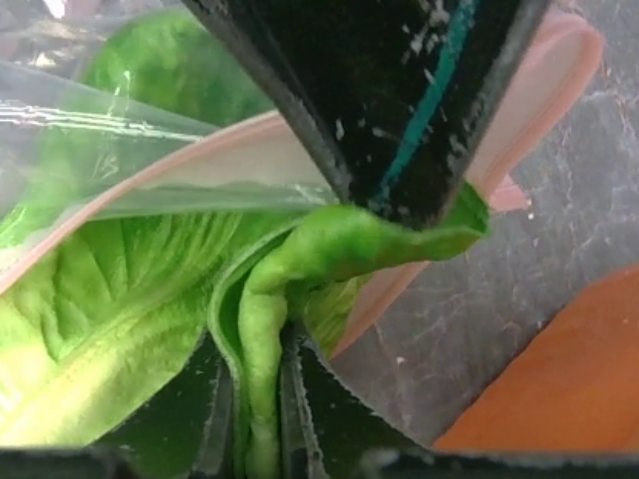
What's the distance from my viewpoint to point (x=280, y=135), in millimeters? 112 millimeters
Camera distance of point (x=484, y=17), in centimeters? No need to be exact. 8 centimeters
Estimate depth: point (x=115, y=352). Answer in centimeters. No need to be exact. 14 centimeters
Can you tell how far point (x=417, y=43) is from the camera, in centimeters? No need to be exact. 8 centimeters
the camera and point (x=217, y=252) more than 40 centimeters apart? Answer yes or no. no
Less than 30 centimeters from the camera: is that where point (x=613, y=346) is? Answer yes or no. yes
